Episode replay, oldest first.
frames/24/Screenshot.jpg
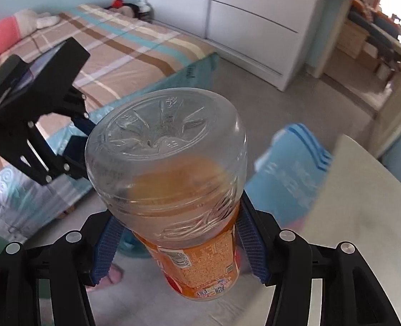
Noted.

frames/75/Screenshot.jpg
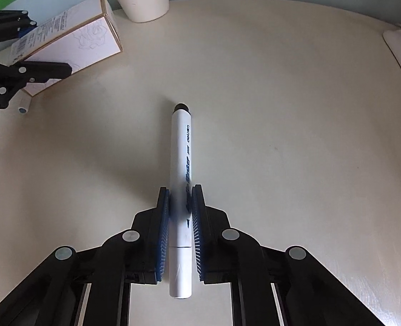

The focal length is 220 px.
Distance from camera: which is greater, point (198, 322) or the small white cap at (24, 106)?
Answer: the small white cap at (24, 106)
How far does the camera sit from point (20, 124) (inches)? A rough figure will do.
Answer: 7 inches
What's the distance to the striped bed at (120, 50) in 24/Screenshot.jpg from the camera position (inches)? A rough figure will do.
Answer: 39 inches
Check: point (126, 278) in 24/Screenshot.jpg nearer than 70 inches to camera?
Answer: yes
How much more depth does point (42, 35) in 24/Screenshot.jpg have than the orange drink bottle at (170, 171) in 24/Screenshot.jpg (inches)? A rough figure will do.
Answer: 41 inches
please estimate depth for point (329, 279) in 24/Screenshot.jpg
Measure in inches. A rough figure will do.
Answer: 3 inches
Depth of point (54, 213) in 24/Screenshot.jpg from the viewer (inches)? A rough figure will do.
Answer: 32 inches
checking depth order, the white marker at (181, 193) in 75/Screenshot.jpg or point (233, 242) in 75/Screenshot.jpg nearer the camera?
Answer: point (233, 242) in 75/Screenshot.jpg
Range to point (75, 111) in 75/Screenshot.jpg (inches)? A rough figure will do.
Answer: 7 inches
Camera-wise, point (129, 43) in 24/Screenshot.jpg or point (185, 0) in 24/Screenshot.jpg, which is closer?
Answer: point (129, 43) in 24/Screenshot.jpg
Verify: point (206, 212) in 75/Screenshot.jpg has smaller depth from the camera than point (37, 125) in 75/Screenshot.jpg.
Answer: yes
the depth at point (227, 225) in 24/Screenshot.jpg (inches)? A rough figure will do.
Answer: 4 inches
